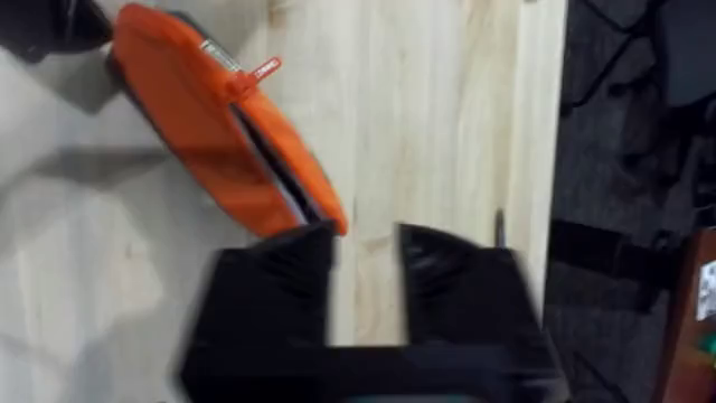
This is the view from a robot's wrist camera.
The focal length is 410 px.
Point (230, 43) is 0.0 cm above the tabletop.
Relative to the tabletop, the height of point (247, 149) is 9.4 cm.
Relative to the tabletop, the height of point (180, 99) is 6.8 cm.
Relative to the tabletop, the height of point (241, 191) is 6.0 cm.
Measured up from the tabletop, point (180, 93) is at 7.0 cm.
